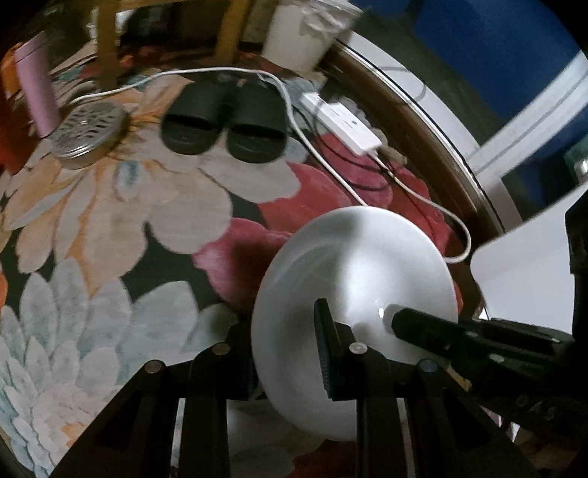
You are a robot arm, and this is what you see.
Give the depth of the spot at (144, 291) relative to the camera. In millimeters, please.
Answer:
Roughly 206 mm
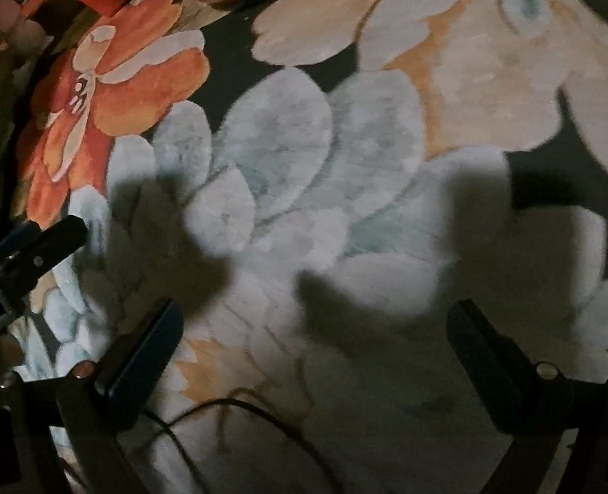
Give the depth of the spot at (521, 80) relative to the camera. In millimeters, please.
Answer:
Roughly 143 mm
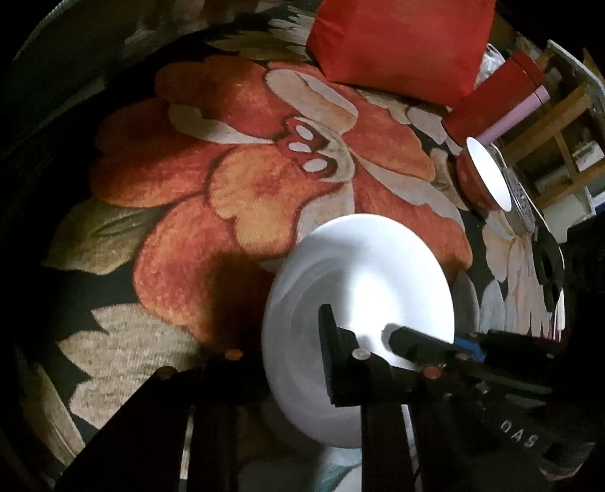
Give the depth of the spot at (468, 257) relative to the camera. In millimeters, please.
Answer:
Roughly 213 mm
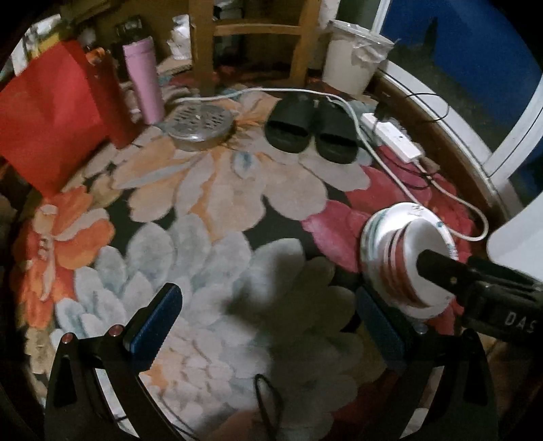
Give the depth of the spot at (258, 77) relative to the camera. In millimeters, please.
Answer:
Roughly 550 mm
